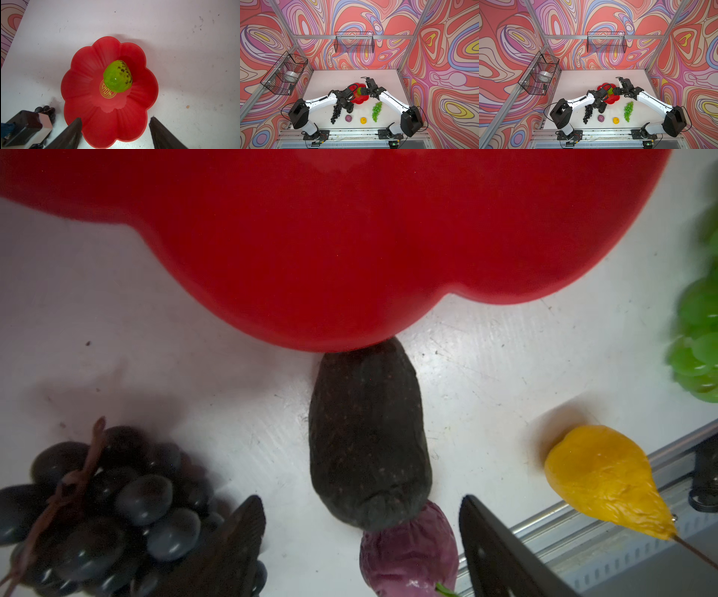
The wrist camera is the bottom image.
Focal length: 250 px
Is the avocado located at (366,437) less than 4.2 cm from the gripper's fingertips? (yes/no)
Yes

